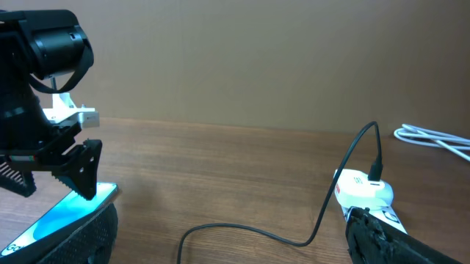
Distance, please: fingertips to the phone at (74,207). Tell me briefly.
356mm.
What's the z-distance of the white adapter at (363,193) from the camera? Tell me briefly.
Roughly 317mm.
To get my fingers lined up with the white adapter at (363,193), which way and how far do I move sideways? Tell me briefly.
173mm to the right or so.
